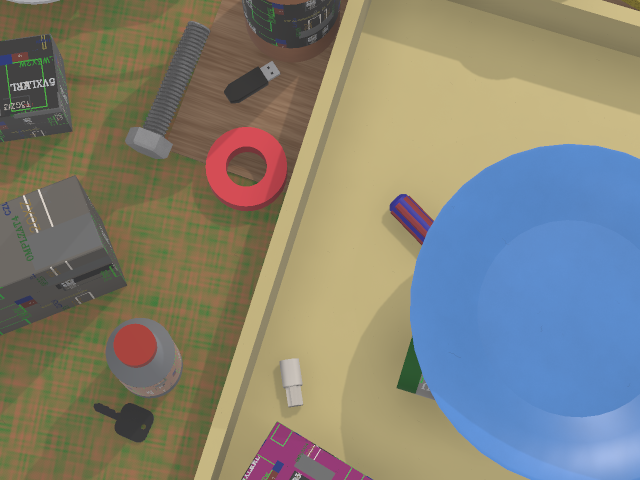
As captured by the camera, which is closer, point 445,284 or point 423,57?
point 445,284

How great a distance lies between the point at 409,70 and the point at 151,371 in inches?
12.96

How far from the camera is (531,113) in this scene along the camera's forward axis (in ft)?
5.043

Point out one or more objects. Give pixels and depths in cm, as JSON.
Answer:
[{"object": "plug", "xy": [251, 83], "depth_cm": 153.5}]

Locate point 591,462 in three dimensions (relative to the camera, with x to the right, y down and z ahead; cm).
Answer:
(19.7, 16.1, 141.3)

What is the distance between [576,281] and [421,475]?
0.623ft

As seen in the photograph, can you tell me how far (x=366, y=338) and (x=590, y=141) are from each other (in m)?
0.236

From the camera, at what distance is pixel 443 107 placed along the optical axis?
1.538m

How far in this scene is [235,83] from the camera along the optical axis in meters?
1.535

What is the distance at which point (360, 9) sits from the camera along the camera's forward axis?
1479mm

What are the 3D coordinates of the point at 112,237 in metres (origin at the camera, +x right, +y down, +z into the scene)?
(-0.162, -0.002, 1.526)

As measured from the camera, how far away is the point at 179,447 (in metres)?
1.495

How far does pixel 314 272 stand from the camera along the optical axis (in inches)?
59.62

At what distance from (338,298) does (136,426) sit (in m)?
0.184

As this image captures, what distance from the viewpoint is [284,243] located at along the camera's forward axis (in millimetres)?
1446

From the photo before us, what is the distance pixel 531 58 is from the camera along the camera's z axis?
154.5cm

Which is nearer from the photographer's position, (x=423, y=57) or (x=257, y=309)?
(x=257, y=309)
